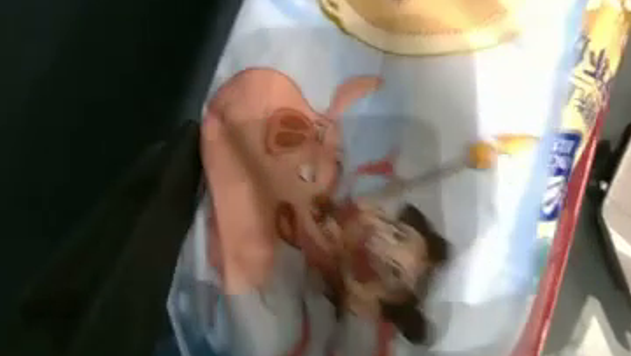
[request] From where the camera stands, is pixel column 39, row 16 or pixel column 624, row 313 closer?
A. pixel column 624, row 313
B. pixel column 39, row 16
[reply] B. pixel column 39, row 16
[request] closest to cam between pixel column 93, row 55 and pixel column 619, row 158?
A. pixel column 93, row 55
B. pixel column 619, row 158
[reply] A. pixel column 93, row 55
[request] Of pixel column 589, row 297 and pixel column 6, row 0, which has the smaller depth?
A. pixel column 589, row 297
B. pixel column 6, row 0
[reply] B. pixel column 6, row 0
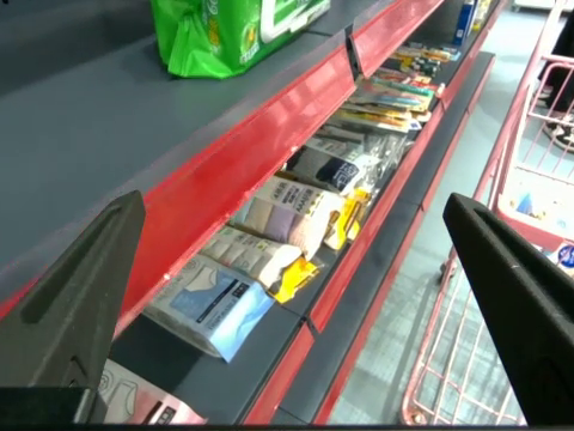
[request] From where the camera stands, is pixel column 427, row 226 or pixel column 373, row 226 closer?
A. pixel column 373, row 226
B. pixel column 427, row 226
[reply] A. pixel column 373, row 226
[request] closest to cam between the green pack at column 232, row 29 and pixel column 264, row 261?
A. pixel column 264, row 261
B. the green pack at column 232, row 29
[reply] B. the green pack at column 232, row 29
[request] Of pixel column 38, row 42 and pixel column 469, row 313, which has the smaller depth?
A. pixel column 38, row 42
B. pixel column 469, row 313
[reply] A. pixel column 38, row 42
